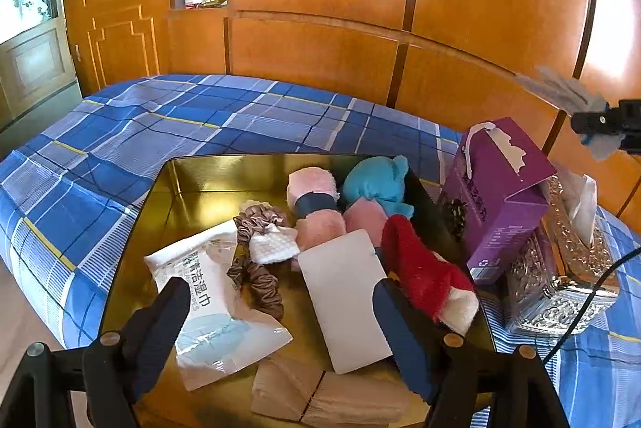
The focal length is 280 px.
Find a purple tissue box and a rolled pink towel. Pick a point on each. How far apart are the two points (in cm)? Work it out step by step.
Purple tissue box: at (501, 195), depth: about 16.6 cm
Rolled pink towel: at (313, 204), depth: about 26.8 cm
Difference in the image plane: about 13.4 cm
Depth difference = 26.8 - 16.6 = 10.2 cm
Distance = sqrt(difference in the image plane^2 + depth difference^2) = sqrt(13.4^2 + 10.2^2) = 16.8 cm
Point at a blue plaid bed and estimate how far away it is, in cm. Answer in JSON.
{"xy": [191, 121], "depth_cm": 46.1}
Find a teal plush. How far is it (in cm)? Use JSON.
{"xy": [380, 185], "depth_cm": 26.1}
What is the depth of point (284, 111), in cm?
48.1
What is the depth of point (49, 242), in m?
0.259
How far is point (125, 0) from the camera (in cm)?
93.9
